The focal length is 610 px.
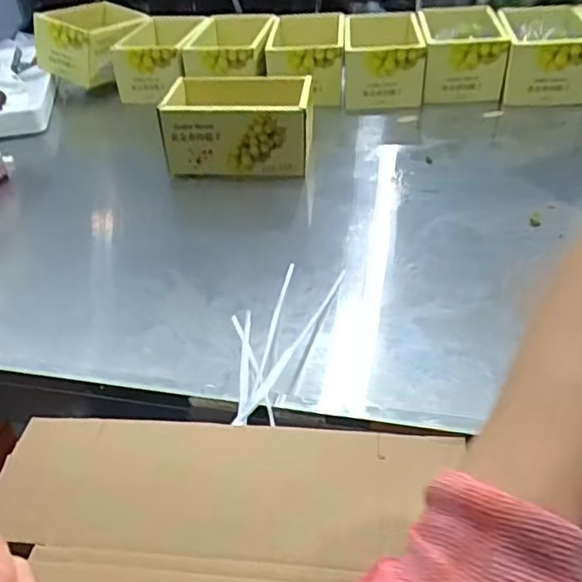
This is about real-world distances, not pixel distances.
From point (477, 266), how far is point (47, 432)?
557 millimetres

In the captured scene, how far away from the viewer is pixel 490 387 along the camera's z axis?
608 millimetres

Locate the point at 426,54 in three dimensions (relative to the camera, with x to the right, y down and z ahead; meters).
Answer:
(0.246, -0.429, 1.166)

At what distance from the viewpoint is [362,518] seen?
0.370m

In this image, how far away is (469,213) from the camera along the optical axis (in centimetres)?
86.3

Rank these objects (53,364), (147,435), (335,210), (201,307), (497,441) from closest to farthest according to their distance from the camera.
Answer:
(497,441)
(147,435)
(53,364)
(201,307)
(335,210)

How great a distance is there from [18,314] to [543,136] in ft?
3.073

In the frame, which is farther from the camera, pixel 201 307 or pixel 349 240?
pixel 349 240

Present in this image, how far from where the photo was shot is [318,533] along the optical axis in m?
0.361

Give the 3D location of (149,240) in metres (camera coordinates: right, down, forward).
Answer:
(-0.196, -0.069, 0.845)

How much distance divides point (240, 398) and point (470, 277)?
34.7cm

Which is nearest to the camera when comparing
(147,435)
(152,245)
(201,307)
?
(147,435)

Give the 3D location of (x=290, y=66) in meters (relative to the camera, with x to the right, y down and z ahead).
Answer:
(-0.002, -0.438, 1.240)

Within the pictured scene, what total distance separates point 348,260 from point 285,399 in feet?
0.935

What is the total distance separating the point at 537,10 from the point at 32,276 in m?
1.086

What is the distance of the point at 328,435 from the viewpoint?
16.62 inches

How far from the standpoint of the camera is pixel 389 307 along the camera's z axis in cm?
71.6

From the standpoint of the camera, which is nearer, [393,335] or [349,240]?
[393,335]

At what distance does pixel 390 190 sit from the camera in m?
1.038

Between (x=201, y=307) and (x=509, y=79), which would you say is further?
(x=509, y=79)

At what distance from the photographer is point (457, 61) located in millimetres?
1199

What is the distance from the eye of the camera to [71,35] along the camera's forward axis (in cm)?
129.4

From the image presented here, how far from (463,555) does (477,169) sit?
2.790 feet
